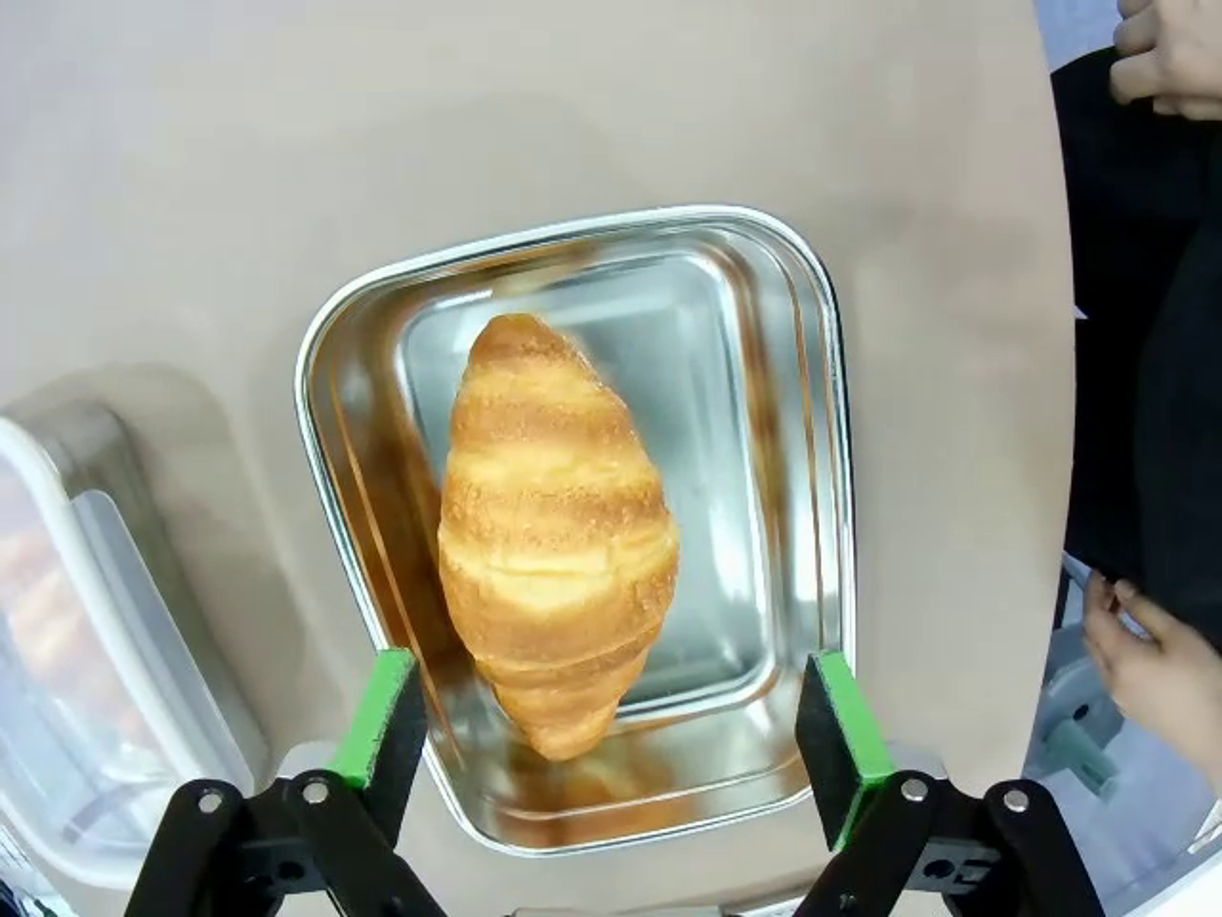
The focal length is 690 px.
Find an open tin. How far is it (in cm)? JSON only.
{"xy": [718, 421], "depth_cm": 21.4}
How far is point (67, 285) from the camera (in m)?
0.181
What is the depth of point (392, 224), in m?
0.189
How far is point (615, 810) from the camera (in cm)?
21.3
